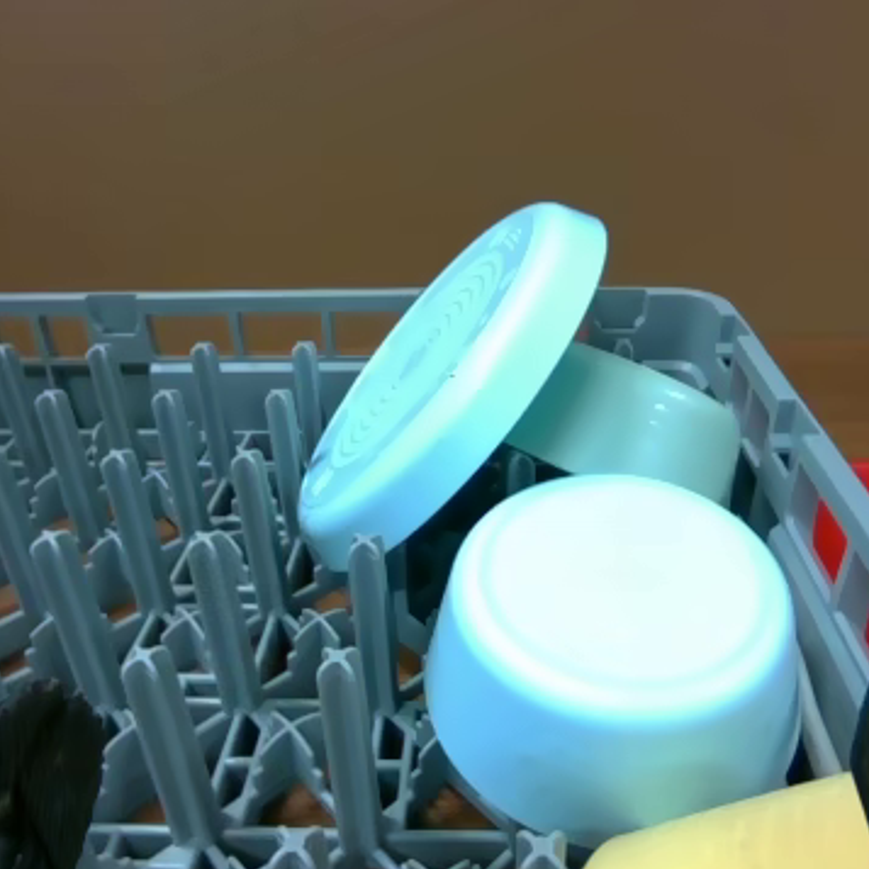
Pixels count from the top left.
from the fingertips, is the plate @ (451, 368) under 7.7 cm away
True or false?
false
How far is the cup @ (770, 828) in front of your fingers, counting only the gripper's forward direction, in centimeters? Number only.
4.1
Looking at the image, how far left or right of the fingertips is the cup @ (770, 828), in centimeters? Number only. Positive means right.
+6.2
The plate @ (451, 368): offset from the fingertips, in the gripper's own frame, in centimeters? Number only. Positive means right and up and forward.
-0.9, -2.4, +18.0
